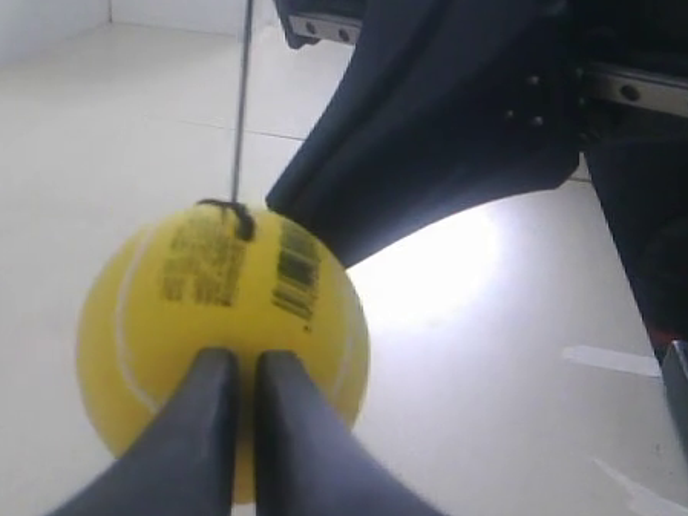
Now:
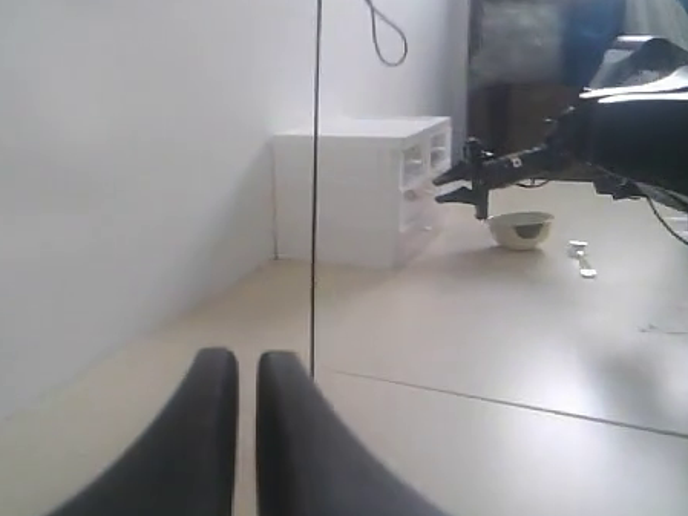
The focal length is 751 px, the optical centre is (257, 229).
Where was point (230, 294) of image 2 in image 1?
[58, 52]
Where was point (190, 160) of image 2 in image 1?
out of view
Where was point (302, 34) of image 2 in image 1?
out of view
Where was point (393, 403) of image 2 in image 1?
[258, 153]
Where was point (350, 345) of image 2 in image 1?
[204, 101]
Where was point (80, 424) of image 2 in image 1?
out of view
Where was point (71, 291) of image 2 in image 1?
out of view
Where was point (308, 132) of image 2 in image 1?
out of view
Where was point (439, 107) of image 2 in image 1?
out of view
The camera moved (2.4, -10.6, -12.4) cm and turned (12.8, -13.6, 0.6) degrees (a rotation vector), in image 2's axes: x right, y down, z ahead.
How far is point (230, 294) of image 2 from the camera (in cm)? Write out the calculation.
Match in image 1: (58, 52)
Lens distortion: small
Without the rotation = (58, 52) rotated by (-12.8, 13.6, -0.6) degrees = (243, 228)
Parallax in y = 228 - 294 = -66 px
Pixels from centre = 228 - 229 = -1 px
Depth = (focal length × move down - pixels from centre × move ahead) / parallax = (751 × (-10.6) - (-1) × (-12.4)) / (-66) = (-7960.6 - 12.4) / (-66) = -7973 / (-66) = 120.8 cm
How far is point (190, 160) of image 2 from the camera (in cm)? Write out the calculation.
Match in image 1: out of view, so can't triangulate
Depth by eye ≈ 111.1 cm
